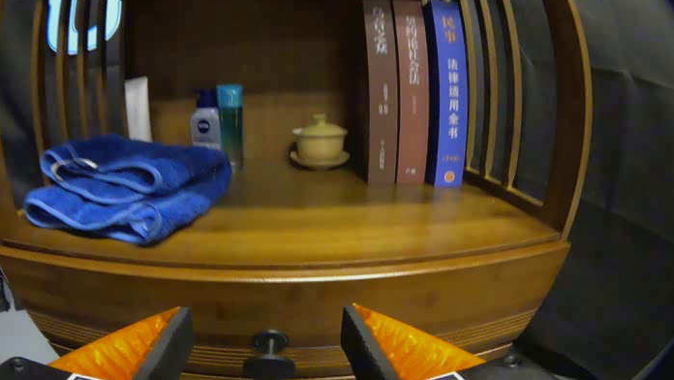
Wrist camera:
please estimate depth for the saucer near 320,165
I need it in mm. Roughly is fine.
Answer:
448
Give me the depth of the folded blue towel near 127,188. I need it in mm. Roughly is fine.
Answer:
229
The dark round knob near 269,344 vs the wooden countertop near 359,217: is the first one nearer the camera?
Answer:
Yes.
